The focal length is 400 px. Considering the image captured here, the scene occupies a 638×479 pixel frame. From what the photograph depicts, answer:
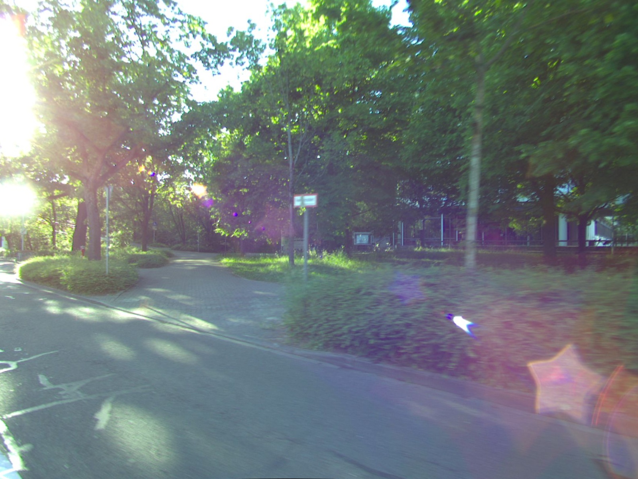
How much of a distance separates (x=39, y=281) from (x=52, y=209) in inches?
1478

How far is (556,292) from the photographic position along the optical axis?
449 cm

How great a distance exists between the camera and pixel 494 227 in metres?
14.9

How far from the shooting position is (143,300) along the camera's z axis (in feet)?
32.2

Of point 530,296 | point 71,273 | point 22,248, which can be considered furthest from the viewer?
point 22,248

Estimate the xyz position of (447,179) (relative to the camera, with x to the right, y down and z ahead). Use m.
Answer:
(6.15, -2.82, 19.61)

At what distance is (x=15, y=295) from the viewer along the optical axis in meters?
11.0

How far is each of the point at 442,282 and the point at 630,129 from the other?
481 centimetres

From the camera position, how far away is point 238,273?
53.7ft

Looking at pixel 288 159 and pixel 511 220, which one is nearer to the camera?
pixel 288 159

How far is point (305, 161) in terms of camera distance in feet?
67.4

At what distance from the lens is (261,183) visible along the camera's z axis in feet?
63.7

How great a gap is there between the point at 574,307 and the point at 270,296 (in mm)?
7077

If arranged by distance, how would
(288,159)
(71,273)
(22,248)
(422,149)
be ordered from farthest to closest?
(22,248) → (288,159) → (422,149) → (71,273)

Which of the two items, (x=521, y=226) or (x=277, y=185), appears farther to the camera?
(x=521, y=226)

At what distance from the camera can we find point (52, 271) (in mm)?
13215

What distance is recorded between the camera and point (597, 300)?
4193 millimetres

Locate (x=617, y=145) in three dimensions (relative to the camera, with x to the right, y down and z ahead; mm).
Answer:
(4690, -1444, 6625)

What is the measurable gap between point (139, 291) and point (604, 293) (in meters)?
11.0

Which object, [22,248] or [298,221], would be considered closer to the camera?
[298,221]

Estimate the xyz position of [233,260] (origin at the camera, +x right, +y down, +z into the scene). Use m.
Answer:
(-5.44, 1.27, 24.99)

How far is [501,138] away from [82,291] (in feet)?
40.5

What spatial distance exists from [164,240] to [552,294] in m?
59.2
